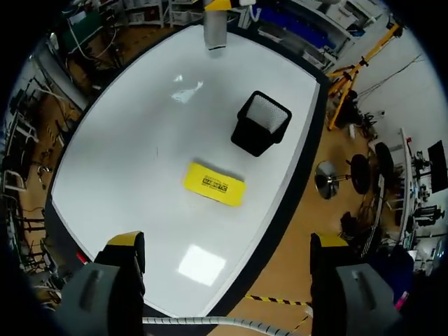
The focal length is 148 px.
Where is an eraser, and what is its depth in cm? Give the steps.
Position in the image: (215, 183)
Edges: (185, 173), (243, 196)
Span in the image = sqrt((243 - 185)**2 + (196 - 173)**2) = 62 px
Actual span ~ 11.1 cm
Distance from the camera = focal length * actual span / span in the image = 148 * 11.1 / 62 = 26.5 cm
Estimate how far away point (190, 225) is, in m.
0.27
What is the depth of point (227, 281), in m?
0.25
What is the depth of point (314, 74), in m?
0.41
